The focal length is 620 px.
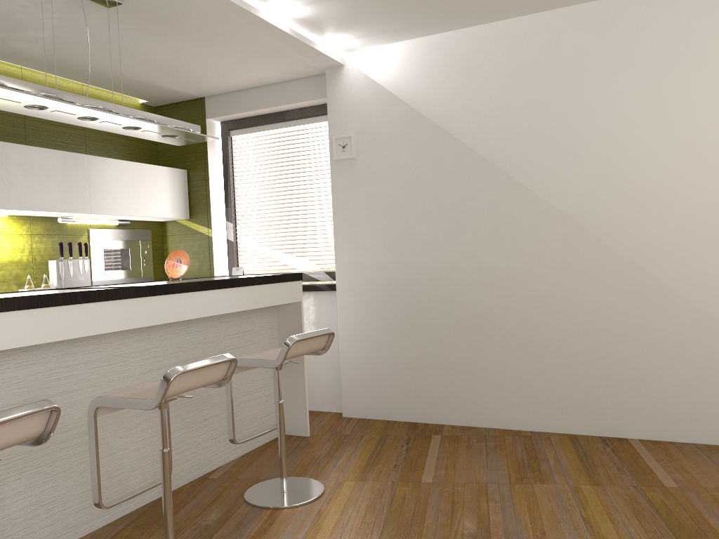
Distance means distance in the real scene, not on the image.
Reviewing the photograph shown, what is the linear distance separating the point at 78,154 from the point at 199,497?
8.58ft

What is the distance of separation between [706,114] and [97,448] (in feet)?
12.0

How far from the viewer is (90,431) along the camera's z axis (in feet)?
7.88

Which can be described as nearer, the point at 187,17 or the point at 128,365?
the point at 128,365

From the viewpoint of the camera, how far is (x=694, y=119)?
3.69 metres

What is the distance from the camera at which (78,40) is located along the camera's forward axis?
3905 mm

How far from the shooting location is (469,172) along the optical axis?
429 cm

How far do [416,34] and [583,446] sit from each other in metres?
2.94

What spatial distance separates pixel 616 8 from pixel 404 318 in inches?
96.3

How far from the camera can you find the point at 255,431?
4.09 meters

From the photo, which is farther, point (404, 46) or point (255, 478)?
point (404, 46)

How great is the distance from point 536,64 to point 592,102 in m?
0.44

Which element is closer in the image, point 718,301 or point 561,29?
point 718,301

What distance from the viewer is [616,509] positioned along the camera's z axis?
2867 millimetres

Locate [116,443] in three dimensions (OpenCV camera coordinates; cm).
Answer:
(-119, 86, 306)

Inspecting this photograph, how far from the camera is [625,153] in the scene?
386 centimetres

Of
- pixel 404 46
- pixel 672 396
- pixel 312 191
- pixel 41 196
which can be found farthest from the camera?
pixel 312 191

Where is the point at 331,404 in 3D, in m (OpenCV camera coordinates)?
(-0.22, 1.08, 4.96)

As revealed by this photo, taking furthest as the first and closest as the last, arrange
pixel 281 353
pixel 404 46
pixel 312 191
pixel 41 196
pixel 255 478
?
1. pixel 312 191
2. pixel 404 46
3. pixel 41 196
4. pixel 255 478
5. pixel 281 353

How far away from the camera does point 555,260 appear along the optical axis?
13.3 ft

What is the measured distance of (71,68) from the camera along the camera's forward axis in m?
4.44

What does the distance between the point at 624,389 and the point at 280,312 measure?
2.31 m

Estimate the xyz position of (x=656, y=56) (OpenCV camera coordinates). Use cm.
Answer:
(179, -129, 376)
